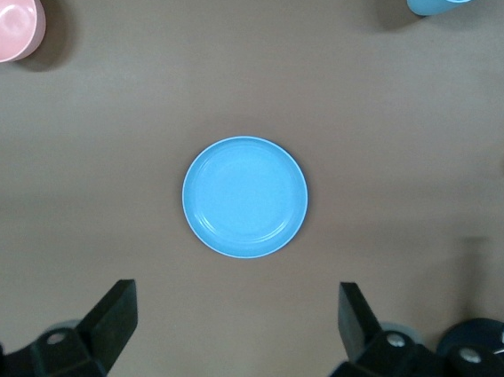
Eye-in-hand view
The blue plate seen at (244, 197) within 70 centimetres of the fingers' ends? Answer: yes
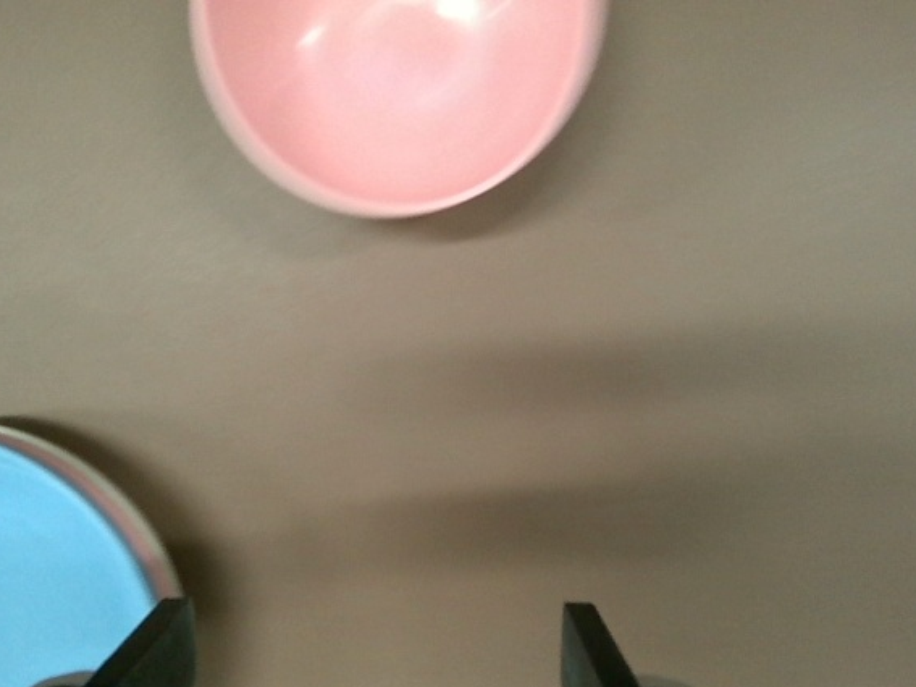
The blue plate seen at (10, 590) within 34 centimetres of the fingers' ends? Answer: yes
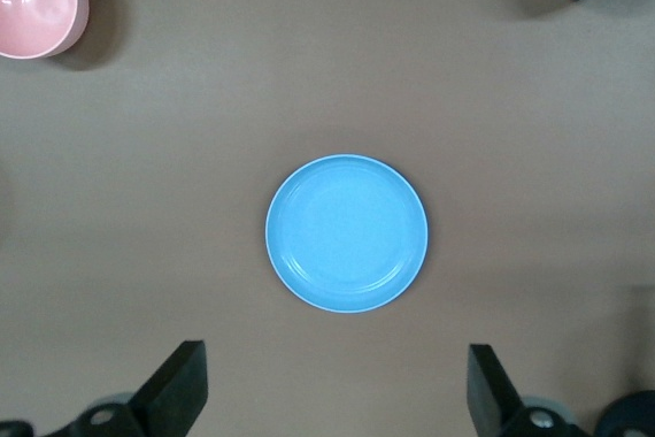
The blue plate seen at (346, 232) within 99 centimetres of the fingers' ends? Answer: yes
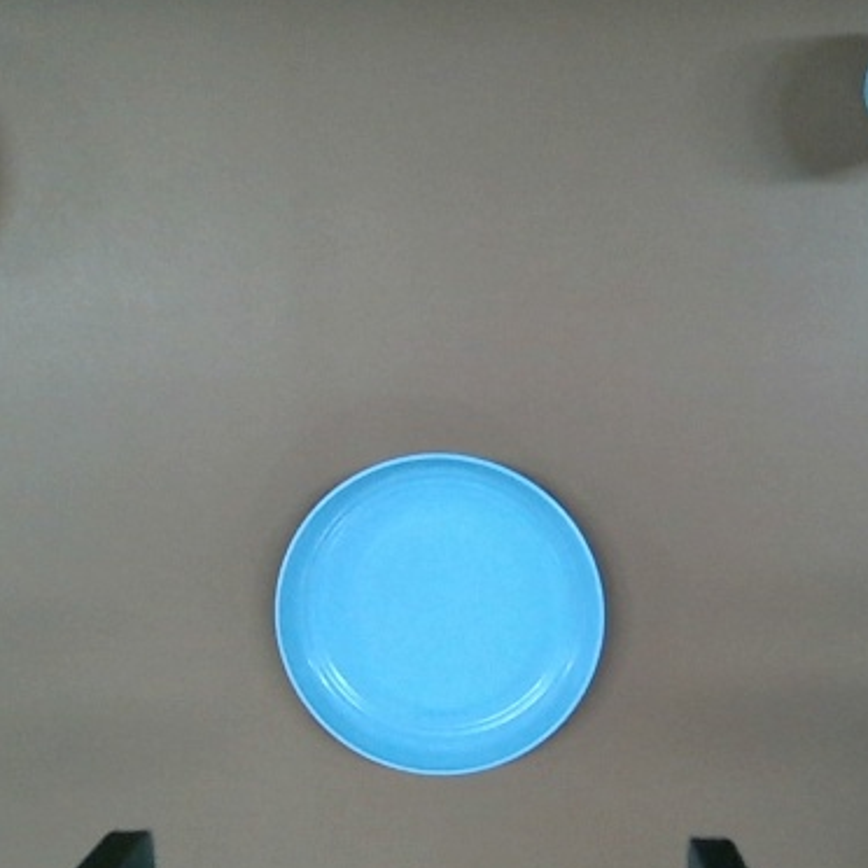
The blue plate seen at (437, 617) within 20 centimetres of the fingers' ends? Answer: no
